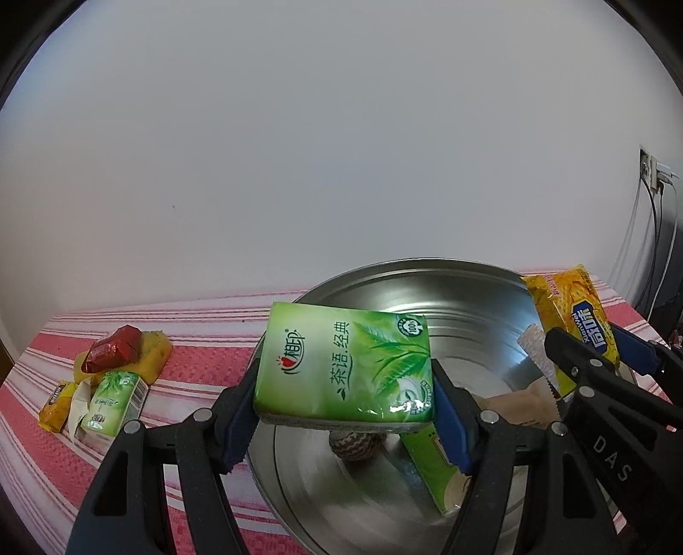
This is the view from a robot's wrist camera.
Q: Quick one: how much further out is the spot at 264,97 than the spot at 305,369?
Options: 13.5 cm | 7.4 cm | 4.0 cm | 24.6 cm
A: 13.5 cm
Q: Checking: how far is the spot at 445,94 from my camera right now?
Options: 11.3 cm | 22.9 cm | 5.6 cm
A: 22.9 cm
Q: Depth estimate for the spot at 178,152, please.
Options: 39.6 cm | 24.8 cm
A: 24.8 cm
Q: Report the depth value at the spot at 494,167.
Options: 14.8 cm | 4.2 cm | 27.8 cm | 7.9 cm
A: 27.8 cm
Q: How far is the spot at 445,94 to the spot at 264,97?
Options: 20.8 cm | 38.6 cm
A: 20.8 cm
